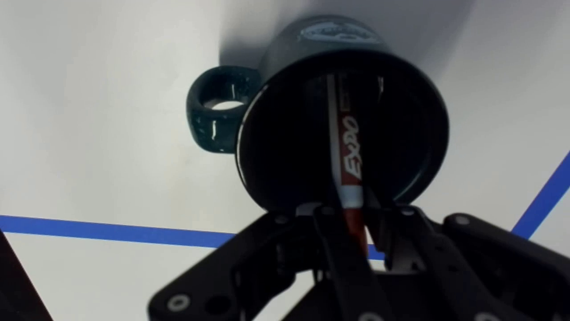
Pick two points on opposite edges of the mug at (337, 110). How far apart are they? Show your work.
Actual size ≈ 12.2 cm
Edges: (188, 119), (444, 105)
Size in pixels = sqrt((444 - 188)^2 + (119 - 105)^2) = 256 px
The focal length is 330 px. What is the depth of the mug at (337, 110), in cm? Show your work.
Distance = focal length * actual size / size in pixels = 330 * 12.2 / 256 = 15.7 cm
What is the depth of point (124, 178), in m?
0.283
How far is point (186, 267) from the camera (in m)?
0.359
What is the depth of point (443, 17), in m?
0.207
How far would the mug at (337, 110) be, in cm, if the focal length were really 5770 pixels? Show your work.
Distance = focal length * actual size / size in pixels = 5770 * 12.2 / 256 = 275.0 cm
